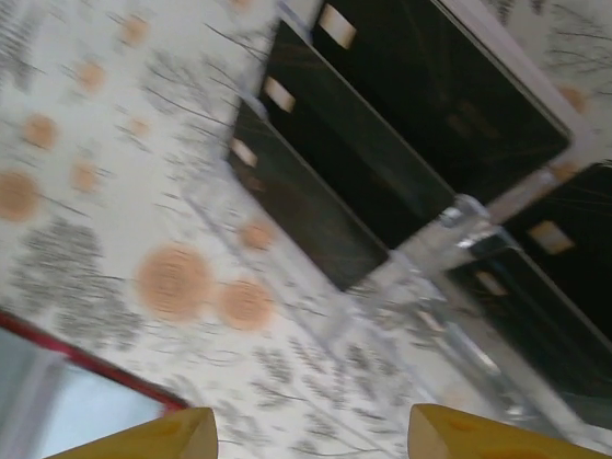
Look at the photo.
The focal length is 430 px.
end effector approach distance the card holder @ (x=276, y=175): 11.6 centimetres.
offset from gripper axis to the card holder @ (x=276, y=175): Left by 1.4 centimetres / up by 2.7 centimetres.
